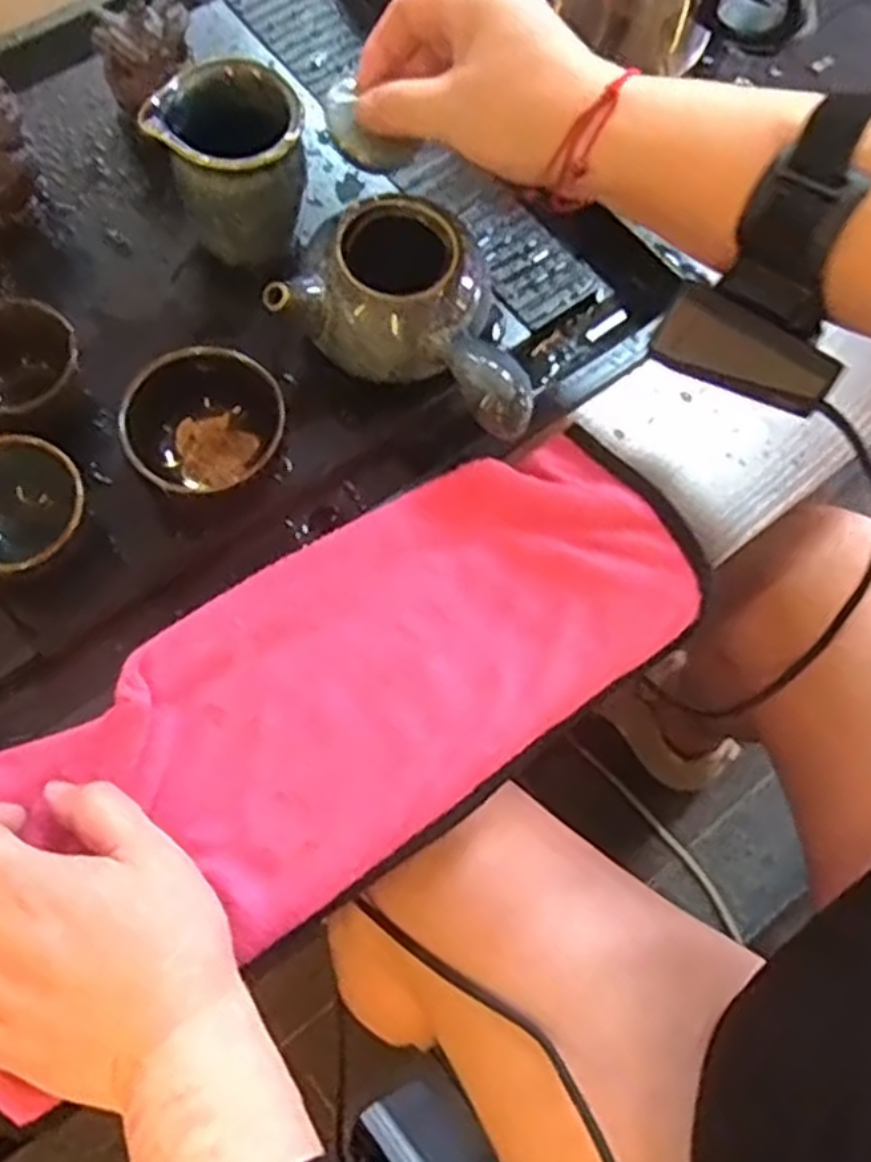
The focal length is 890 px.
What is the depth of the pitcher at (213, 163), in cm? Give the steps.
Edge pixels: (233, 57), (233, 267)
Actual span ≈ 10.5 cm
Apparent span = 267 − 57 = 210 px
Depth = focal length × actual span / apparent span = 890 × 10.5 / 210 = 44.5 cm
